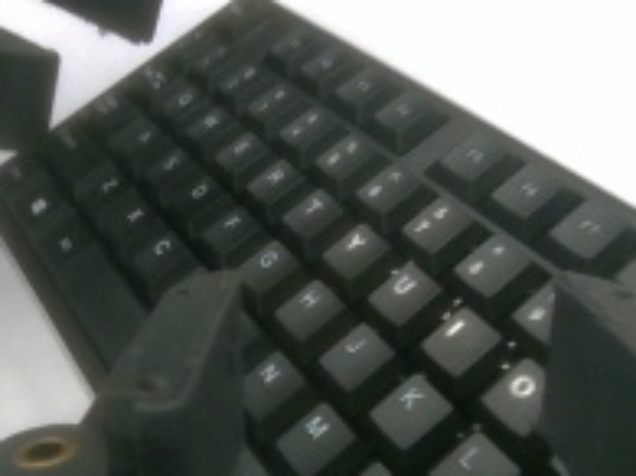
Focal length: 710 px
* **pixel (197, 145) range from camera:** 9 inches
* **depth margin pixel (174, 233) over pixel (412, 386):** 2 inches
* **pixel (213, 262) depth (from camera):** 8 inches
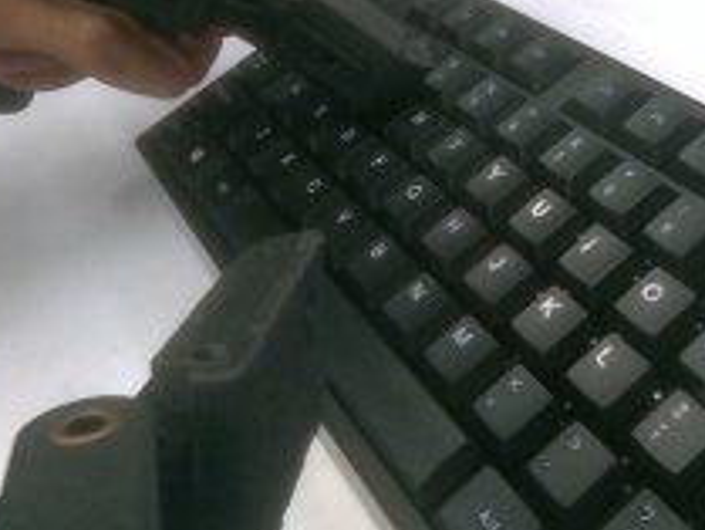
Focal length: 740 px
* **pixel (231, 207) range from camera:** 9 inches
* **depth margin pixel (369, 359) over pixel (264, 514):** 4 inches
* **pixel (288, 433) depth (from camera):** 3 inches
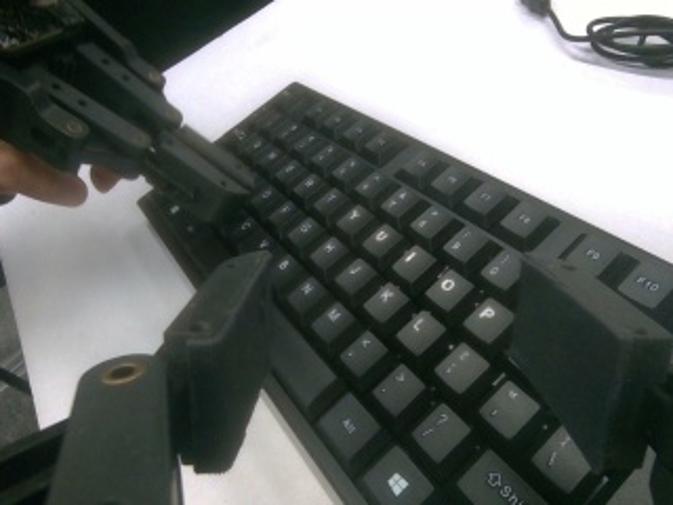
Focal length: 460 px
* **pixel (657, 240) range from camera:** 7 inches
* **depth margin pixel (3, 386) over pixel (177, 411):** 42 inches
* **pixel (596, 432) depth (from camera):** 3 inches
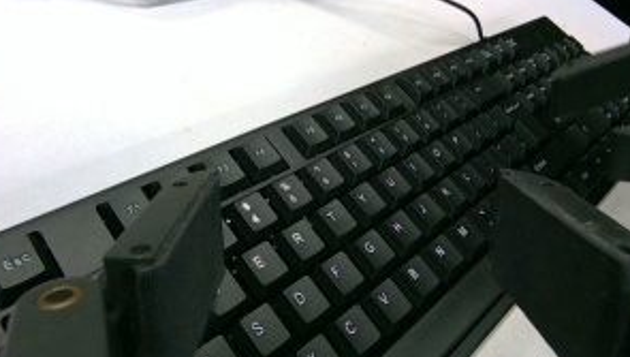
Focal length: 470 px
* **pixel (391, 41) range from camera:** 13 inches
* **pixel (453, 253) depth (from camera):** 8 inches
